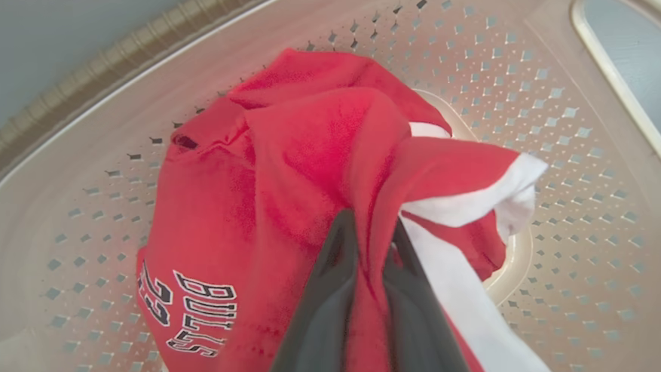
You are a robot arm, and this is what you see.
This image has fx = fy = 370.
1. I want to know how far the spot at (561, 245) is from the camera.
0.213 m
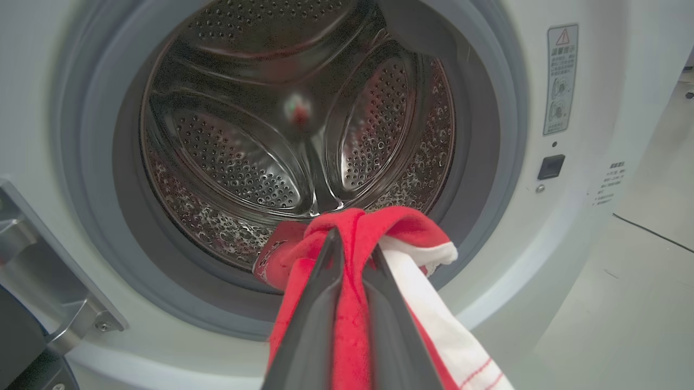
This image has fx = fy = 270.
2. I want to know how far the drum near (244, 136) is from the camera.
0.452 m
